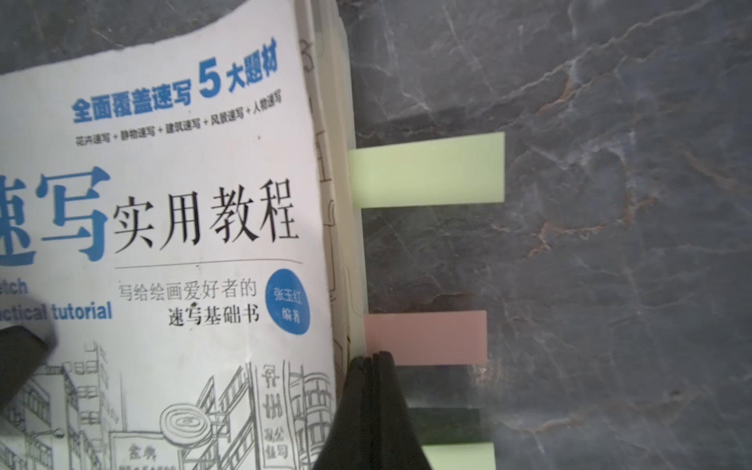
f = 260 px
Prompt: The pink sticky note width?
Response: I'd estimate 2.0 cm.

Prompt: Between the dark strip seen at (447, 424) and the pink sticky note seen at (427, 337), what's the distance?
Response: It's about 3.9 cm.

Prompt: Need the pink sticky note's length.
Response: Roughly 4.6 cm at its longest.

